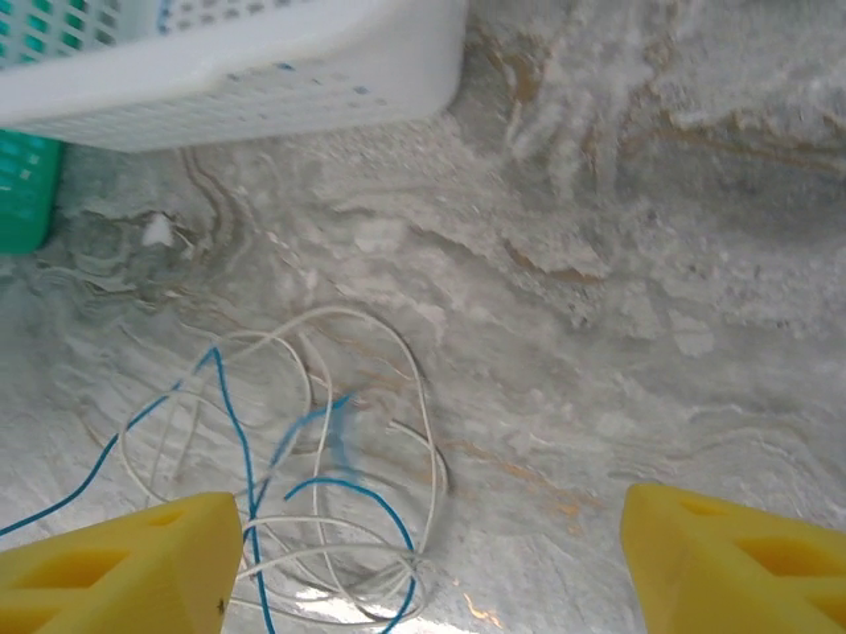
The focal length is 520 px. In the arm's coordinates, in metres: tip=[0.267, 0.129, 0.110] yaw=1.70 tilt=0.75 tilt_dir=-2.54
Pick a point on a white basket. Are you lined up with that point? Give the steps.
White basket: pixel (175, 73)
Going straight down, the gripper lands at: (538, 471)
Offset right in the picture ≈ -0.059 m
Offset up in the picture ≈ 0.102 m
Picture right, in the arm's axes = (cos(yaw), sin(yaw)) = (cos(1.70), sin(1.70)) = (-0.129, 0.992)
Picture up, in the arm's axes = (-sin(yaw), cos(yaw)) = (-0.992, -0.129)
Move = offset right · picture right + offset up · picture up = -0.059 · (-0.129, 0.992) + 0.102 · (-0.992, -0.129) = (-0.094, -0.072) m
Goal = tip + move = (0.267, 0.129) + (-0.094, -0.072) = (0.173, 0.057) m
Distance to move = √((-0.094)² + (-0.072)²) = 0.118 m
Lined up (within 0.02 m)? 0.118 ≥ 0.02, so no
